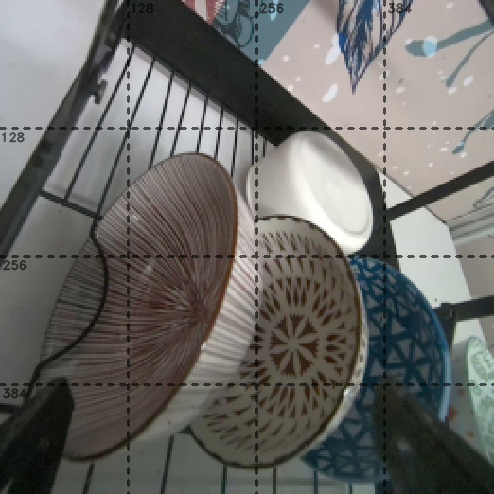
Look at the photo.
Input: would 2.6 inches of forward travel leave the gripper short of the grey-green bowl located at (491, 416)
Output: yep
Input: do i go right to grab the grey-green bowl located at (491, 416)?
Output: yep
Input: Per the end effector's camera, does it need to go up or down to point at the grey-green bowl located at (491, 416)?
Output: down
